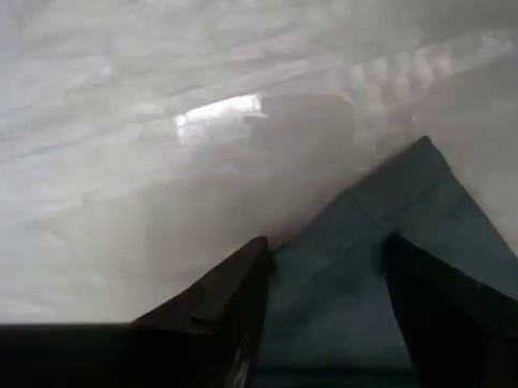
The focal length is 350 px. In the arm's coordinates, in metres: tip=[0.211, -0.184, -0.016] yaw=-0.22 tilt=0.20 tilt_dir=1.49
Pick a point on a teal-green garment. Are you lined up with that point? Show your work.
Teal-green garment: at (330, 332)
Going straight down, the gripper lands at: (326, 254)
Error right in the image: about 0.003 m
Error up in the image: about -0.025 m
Image right, in the arm's axes = (cos(yaw), sin(yaw)) = (cos(-0.22), sin(-0.22)) = (0.976, -0.218)
Image up, in the arm's axes = (-sin(yaw), cos(yaw)) = (0.218, 0.976)
Move = error right * image right + error up * image up = 0.003 * (0.976, -0.218) + (-0.025) * (0.218, 0.976) = (-0.003, -0.025) m
Target = tip + move = (0.211, -0.184) + (-0.003, -0.025) = (0.208, -0.209) m
Length of the move = sqrt((-0.003)^2 + (-0.025)^2) = 0.025 m
Lined up (within 0.02 m)? 0.025 >= 0.02, so no
